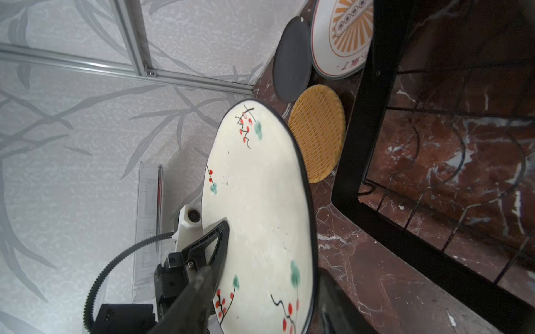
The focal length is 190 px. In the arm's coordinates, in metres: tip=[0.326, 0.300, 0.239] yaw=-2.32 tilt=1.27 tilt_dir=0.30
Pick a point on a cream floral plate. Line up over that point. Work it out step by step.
Cream floral plate: pixel (257, 193)
Spot straight below the gripper: (300, 267)
Gap right in the image ~ -0.062 m
Gap up in the image ~ 0.033 m
Image right, in the arm's axes = (cos(yaw), sin(yaw)) = (cos(-2.32), sin(-2.32)) = (-0.681, -0.732)
Image up, in the arm's axes = (-sin(yaw), cos(yaw)) = (0.732, -0.681)
Move = gap right * image right + gap up * image up = -0.062 * (-0.681, -0.732) + 0.033 * (0.732, -0.681) = (0.066, 0.023) m
Target = tip + move = (0.326, 0.300) + (0.066, 0.023) = (0.392, 0.323) m
Distance to move = sqrt(0.066**2 + 0.023**2) = 0.070 m
Already lined up (within 0.02 m)? 0.070 >= 0.02, so no
